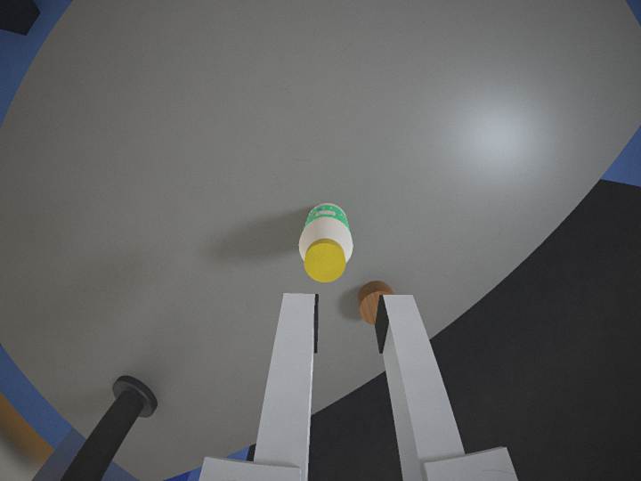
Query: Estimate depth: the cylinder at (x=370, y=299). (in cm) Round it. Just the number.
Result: 34
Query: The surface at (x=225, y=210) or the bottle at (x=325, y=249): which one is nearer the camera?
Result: bottle at (x=325, y=249)
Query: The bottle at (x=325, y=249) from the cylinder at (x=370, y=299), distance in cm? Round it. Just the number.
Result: 15
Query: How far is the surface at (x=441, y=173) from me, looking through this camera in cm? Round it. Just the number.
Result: 33
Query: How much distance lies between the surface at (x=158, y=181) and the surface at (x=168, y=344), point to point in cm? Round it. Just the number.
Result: 24
